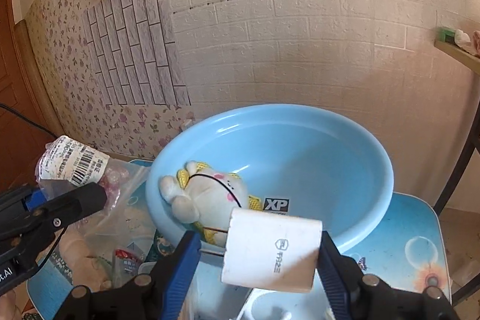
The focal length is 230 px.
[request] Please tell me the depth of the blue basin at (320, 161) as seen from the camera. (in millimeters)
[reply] It's 311mm away.
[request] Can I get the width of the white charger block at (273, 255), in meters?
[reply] About 0.043m, judging by the image.
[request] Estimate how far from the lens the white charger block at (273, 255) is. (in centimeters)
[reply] Looks like 10.0cm.
